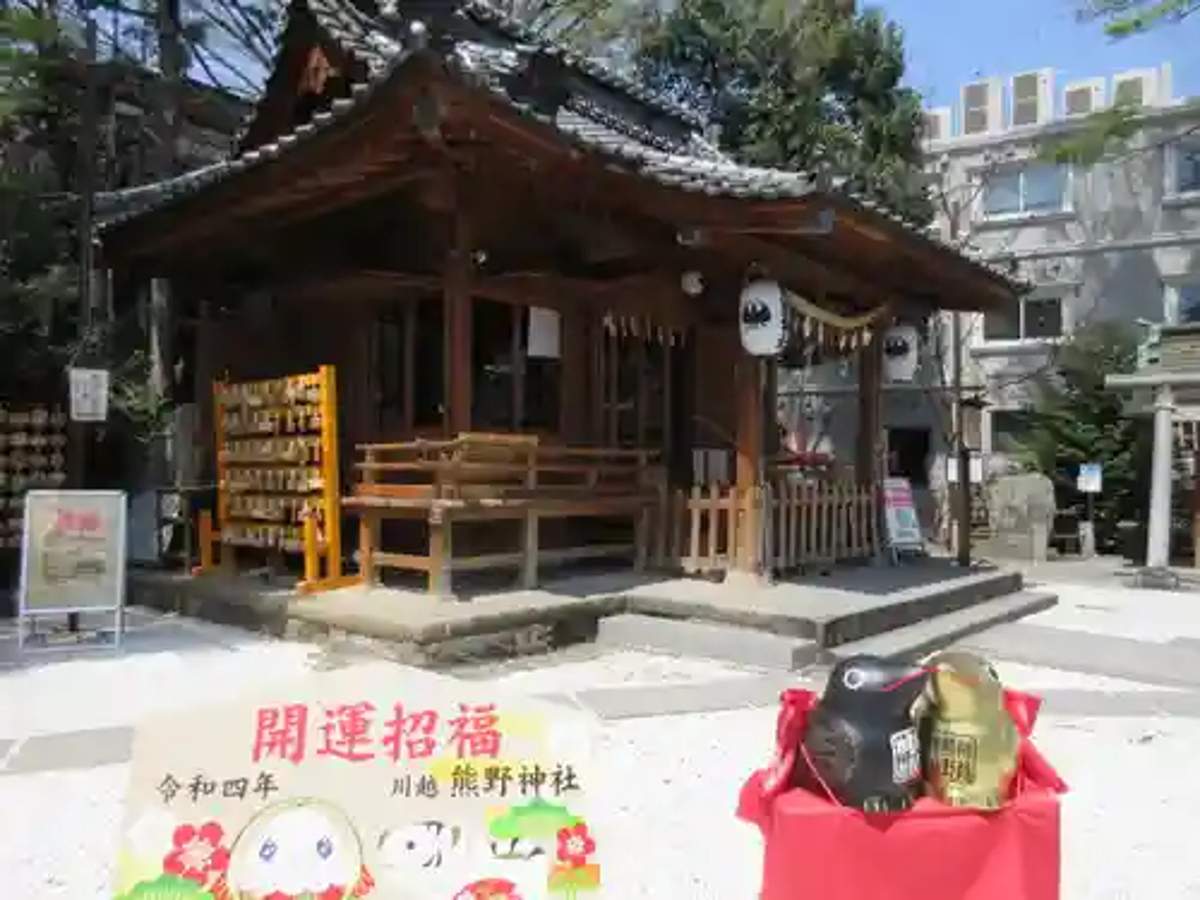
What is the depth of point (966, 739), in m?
2.451
